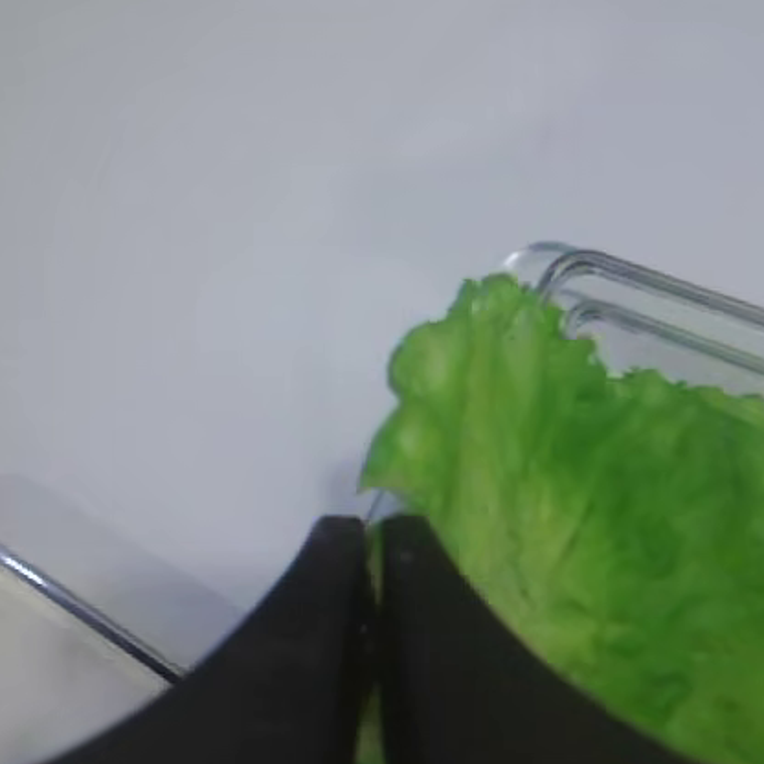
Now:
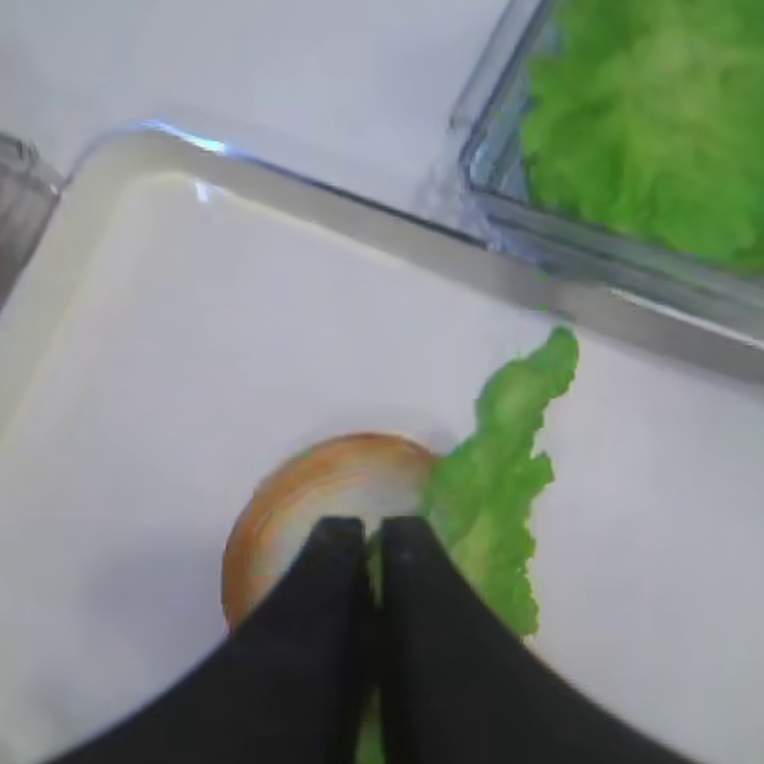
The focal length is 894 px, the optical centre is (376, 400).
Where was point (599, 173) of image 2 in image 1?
out of view
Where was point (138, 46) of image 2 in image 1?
out of view
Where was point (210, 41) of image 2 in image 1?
[62, 408]
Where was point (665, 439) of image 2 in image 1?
out of view
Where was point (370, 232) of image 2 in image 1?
hidden
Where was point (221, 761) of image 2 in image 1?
on the gripper
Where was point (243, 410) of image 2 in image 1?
out of view
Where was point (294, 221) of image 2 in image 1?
[128, 662]
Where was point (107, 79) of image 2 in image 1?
out of view
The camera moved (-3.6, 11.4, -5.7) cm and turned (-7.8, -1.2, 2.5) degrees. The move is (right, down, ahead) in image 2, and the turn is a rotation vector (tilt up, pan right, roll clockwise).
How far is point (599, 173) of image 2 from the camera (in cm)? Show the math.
In image 1: out of view, so can't triangulate
Depth by eye ≈ 24.6 cm
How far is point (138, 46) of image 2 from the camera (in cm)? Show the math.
In image 1: out of view, so can't triangulate
Depth by eye ≈ 39.0 cm
